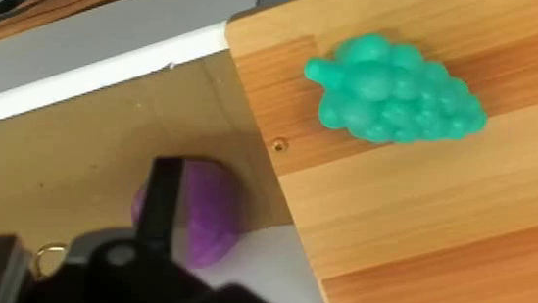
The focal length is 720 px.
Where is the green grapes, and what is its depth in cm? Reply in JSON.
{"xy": [399, 90], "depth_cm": 27.7}
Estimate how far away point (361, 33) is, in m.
0.308
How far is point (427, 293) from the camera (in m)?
0.352
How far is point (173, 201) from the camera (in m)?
0.135
